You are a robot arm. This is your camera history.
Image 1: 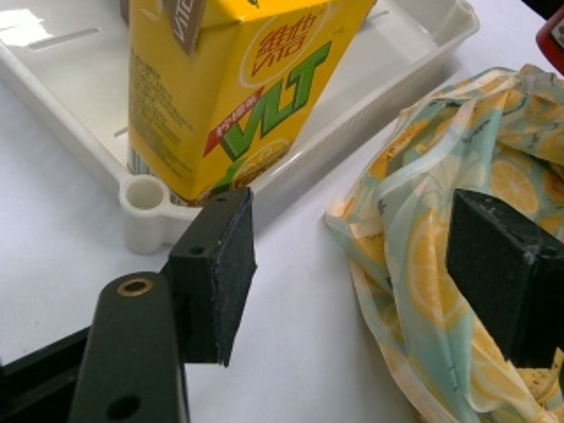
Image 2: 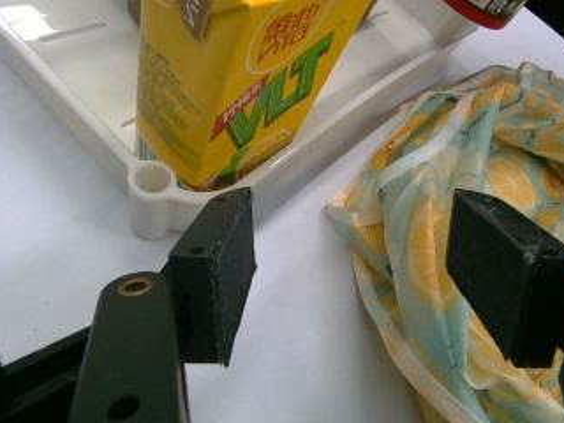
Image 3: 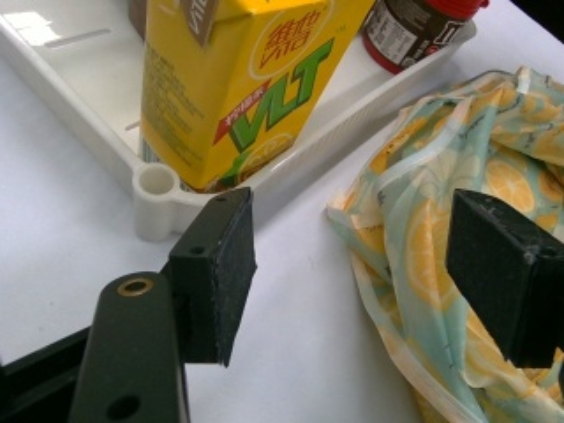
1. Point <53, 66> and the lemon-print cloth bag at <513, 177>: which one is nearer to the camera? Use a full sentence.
Between point <53, 66> and the lemon-print cloth bag at <513, 177>, the one closer to the camera is point <53, 66>.
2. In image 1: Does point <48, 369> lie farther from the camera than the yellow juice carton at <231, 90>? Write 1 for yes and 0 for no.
0
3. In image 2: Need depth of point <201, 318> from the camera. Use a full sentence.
Point <201, 318> lies at roughly 7.2 centimetres from the camera.
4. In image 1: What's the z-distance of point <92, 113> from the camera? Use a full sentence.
Point <92, 113> sits 19.1 centimetres from the camera.
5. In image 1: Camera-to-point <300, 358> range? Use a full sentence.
The photo places point <300, 358> at a depth of 16.7 centimetres.
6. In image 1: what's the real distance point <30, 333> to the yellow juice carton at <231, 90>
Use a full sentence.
The 3D distance between point <30, 333> and the yellow juice carton at <231, 90> comes to 11.3 centimetres.
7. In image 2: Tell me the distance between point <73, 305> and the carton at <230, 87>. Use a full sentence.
The direct distance between point <73, 305> and the carton at <230, 87> works out to 10.3 centimetres.
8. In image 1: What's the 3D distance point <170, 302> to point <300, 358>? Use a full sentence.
From point <170, 302> to point <300, 358> it is 11.4 centimetres.
